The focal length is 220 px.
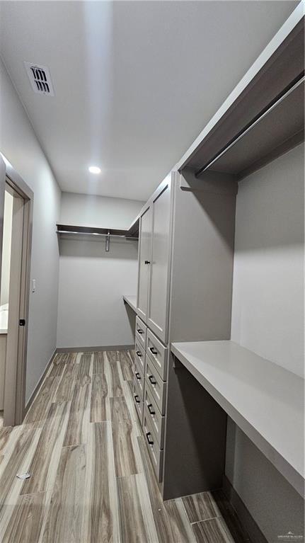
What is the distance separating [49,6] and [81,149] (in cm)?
126

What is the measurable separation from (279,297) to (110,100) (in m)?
1.72

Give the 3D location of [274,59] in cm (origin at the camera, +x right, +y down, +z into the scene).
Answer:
(35, -61, 64)

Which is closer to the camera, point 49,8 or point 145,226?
point 49,8

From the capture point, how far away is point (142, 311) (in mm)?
2018

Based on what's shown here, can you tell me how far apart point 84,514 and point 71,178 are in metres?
3.27

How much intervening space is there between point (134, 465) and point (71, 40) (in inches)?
104

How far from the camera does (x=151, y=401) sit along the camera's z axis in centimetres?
161

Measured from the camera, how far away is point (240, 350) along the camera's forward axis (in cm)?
127

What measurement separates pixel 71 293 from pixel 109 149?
229 centimetres

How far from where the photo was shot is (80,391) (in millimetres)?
2496

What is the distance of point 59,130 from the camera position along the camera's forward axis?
1.97 metres

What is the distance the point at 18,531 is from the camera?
1.13 m

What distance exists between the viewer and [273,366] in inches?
42.3

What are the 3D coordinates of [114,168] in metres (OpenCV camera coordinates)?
(-0.45, -1.24, 2.65)

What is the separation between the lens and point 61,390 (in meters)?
2.50

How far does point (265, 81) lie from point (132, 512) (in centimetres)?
209

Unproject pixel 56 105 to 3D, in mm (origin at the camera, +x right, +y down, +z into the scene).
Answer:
(-717, -1248, 1659)

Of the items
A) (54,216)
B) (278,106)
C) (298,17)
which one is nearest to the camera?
(298,17)

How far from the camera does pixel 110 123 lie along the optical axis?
184 centimetres

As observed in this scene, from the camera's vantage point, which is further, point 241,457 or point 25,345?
point 25,345

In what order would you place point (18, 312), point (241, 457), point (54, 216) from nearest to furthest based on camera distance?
point (241, 457) < point (18, 312) < point (54, 216)

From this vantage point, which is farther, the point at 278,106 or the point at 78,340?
the point at 78,340
